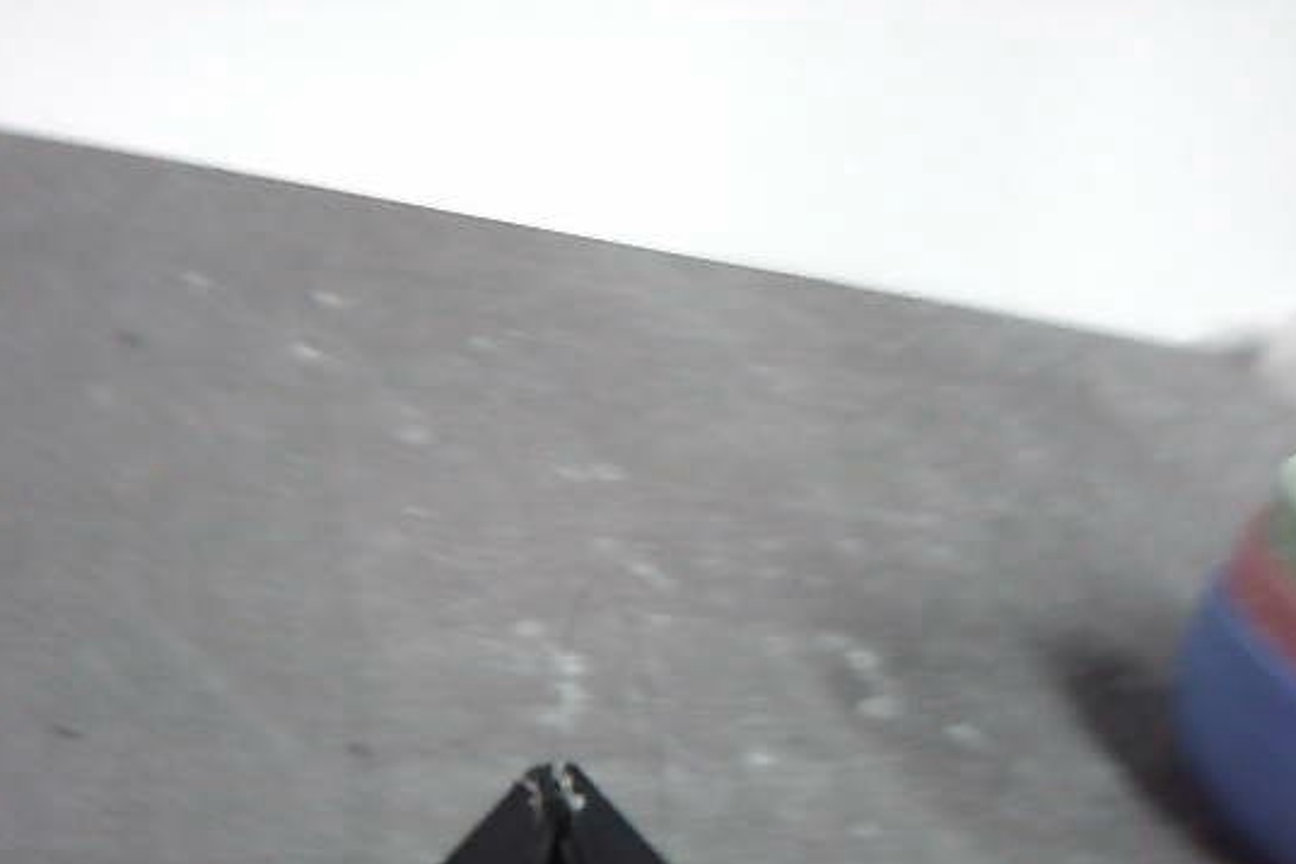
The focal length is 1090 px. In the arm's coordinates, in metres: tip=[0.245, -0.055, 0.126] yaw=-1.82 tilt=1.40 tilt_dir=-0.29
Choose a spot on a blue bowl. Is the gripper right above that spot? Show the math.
Blue bowl: at (1241, 701)
Spot straight below the gripper: below the image
Offset right in the image ≈ 0.240 m
Offset up in the image ≈ 0.181 m
Image right, in the arm's axes = (cos(yaw), sin(yaw)) = (cos(-1.82), sin(-1.82)) = (-0.247, -0.969)
Image up, in the arm's axes = (-sin(yaw), cos(yaw)) = (0.969, -0.247)
Move = offset right × image right + offset up × image up = 0.240 × (-0.247, -0.969) + 0.181 × (0.969, -0.247) = (0.116, -0.277) m
New position = tip + move = (0.245, -0.055) + (0.116, -0.277) = (0.361, -0.332) m
Distance to move = √(0.116² + (-0.277)²) = 0.300 m
Lined up (within 0.02 m)? 0.300 ≥ 0.02, so no
